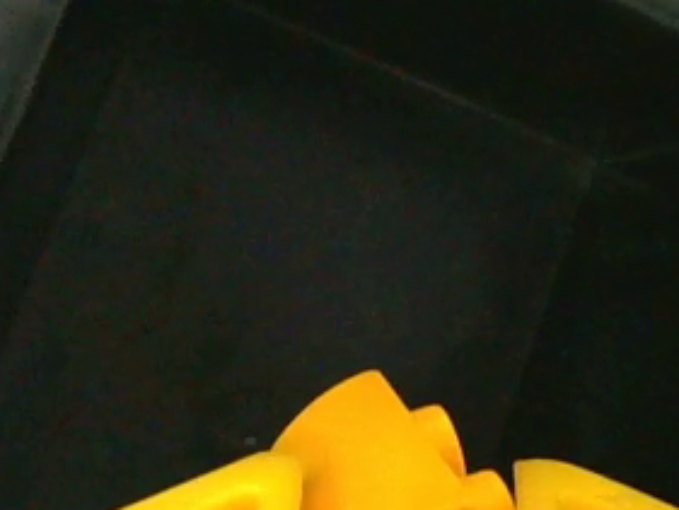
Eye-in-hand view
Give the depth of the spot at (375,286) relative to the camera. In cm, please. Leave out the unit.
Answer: 19.2
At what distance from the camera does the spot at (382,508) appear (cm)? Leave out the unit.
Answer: 7.8
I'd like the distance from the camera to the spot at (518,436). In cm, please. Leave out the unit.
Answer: 19.1
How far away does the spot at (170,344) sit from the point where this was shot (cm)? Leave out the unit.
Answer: 18.5
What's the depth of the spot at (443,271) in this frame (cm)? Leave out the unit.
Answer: 19.5
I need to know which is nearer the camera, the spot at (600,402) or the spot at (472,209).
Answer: spot at (600,402)
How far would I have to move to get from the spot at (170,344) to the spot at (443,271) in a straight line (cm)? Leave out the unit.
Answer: 5.6
